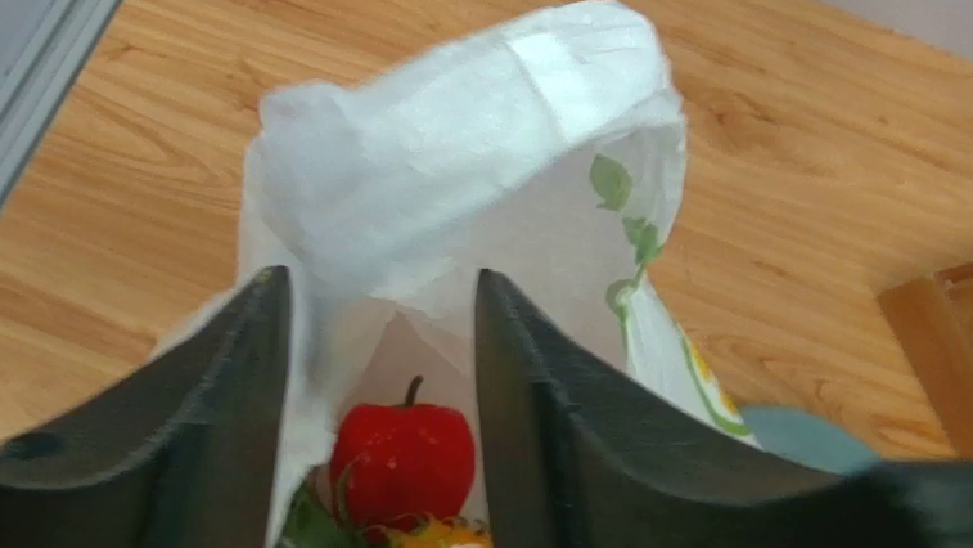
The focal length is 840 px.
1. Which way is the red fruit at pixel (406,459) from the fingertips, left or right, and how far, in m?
0.009 to the right
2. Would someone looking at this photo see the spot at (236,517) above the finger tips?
no
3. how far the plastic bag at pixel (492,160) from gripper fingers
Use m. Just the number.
0.031
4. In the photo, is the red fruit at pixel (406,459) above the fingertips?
no
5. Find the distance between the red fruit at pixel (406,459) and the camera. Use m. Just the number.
0.390
